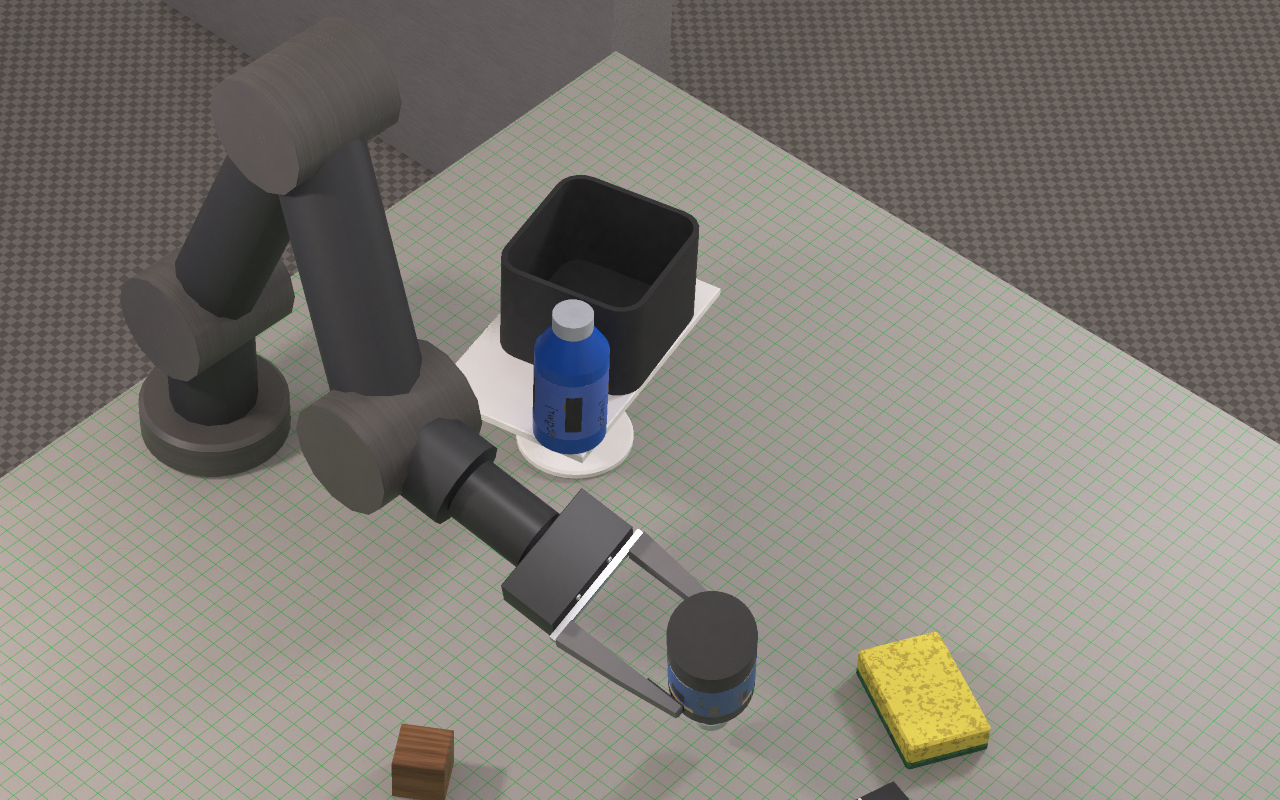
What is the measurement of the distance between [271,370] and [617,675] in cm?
47.6

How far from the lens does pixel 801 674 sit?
2.651 metres

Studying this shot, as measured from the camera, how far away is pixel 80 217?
4073 mm

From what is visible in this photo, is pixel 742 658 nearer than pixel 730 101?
Yes

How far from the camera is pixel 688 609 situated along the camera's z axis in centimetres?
237.7

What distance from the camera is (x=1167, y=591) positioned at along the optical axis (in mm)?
2722

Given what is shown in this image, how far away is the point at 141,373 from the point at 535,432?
4.351ft

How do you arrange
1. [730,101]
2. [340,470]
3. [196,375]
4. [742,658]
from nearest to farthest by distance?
[742,658], [340,470], [196,375], [730,101]

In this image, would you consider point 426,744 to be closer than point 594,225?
Yes

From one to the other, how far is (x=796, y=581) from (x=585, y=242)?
0.309 metres

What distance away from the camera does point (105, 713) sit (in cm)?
260.1

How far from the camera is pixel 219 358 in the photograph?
269.1cm

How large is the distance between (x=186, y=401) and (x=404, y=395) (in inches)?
12.01

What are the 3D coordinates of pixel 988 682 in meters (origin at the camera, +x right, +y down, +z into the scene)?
(0.255, 0.207, 2.652)

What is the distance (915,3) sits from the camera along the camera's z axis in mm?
4399

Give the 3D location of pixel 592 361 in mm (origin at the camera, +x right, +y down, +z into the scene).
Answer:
(-34, -28, 2597)

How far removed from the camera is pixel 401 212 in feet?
9.811
